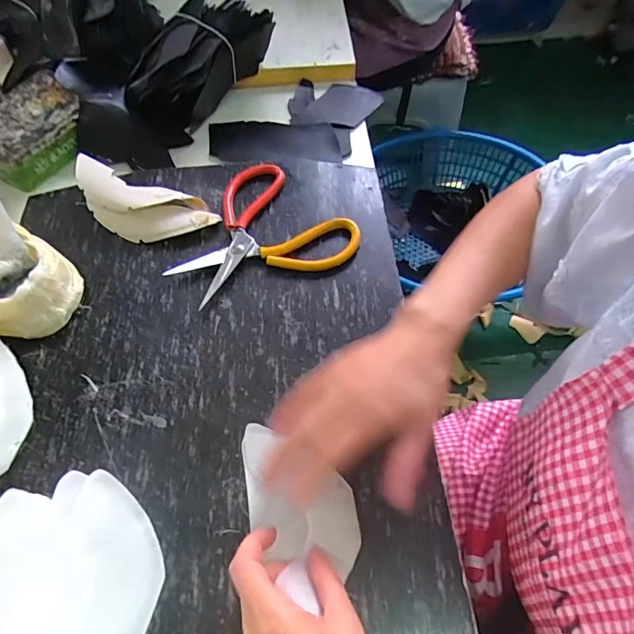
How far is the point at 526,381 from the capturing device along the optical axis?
1.150m

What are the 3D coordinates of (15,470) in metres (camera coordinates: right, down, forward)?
(-0.241, 0.122, 0.350)

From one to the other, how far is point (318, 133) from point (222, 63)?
0.513 feet

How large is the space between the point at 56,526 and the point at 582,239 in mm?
431

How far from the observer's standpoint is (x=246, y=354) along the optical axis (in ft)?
1.302

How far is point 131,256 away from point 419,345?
1.009ft

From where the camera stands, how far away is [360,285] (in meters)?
0.430

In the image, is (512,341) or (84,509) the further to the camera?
(512,341)

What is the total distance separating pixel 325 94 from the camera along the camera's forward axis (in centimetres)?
60.0

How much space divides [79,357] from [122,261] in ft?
0.357

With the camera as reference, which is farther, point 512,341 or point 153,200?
point 512,341

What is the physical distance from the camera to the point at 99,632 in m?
0.291

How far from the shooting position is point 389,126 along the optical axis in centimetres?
114.0

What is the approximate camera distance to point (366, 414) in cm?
30.1

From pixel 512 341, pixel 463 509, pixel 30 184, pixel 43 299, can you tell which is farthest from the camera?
pixel 512 341

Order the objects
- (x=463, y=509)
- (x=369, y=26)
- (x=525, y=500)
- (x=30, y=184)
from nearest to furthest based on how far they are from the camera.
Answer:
1. (x=525, y=500)
2. (x=463, y=509)
3. (x=30, y=184)
4. (x=369, y=26)

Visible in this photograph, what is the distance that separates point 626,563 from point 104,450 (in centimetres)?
35.6

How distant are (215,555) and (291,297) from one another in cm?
22.5

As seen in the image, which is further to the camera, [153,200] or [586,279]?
[153,200]

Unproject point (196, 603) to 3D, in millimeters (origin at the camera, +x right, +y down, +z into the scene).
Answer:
(-84, 198, 305)

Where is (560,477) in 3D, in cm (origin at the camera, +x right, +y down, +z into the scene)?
(15.4, 10.2, 27.8)

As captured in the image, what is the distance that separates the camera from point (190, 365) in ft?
1.291

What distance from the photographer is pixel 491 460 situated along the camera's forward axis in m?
0.465
